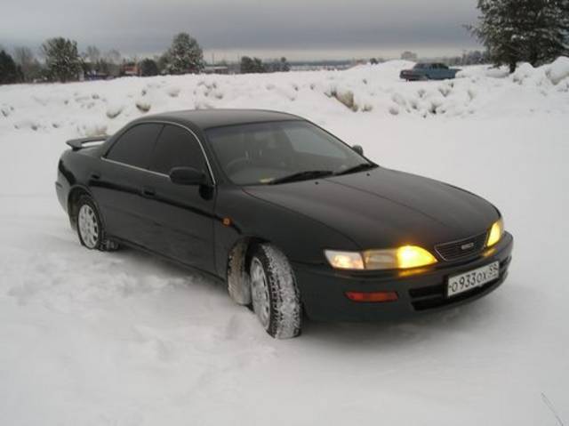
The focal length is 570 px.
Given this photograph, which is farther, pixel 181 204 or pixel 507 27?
pixel 507 27

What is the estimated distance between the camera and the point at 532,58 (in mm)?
29906

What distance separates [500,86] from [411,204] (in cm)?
1100

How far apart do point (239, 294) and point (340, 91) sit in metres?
10.8

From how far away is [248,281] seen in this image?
3.83m

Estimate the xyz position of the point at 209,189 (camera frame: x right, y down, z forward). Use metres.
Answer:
(-0.53, -0.16, 3.98)

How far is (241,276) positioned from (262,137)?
1190 mm

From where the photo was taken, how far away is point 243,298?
387cm

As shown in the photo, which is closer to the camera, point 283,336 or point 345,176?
point 283,336

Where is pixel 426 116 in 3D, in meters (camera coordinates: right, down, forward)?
(3.11, -2.13, 12.47)

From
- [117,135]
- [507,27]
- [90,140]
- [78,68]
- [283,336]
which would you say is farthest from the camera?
[78,68]

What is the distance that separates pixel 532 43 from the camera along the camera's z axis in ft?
97.9

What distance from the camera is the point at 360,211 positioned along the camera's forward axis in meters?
3.47

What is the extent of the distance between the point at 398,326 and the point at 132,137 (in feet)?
9.54

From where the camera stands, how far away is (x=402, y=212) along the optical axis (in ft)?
11.5

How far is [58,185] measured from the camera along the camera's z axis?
601cm

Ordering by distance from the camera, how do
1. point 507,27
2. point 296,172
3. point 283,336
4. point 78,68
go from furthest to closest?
point 78,68
point 507,27
point 296,172
point 283,336

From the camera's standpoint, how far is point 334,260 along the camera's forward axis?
3178 mm

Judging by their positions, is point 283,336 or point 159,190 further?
point 159,190

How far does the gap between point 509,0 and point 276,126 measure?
29.9m

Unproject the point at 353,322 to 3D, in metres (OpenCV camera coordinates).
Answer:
(0.39, 0.61, 3.19)

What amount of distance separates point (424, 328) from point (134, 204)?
2555 mm

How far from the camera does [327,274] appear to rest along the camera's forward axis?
125 inches
